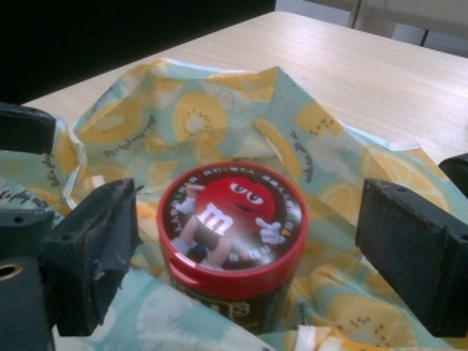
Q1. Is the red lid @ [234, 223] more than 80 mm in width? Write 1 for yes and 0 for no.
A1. 0

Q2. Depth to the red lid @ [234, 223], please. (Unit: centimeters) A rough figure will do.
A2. about 13 cm

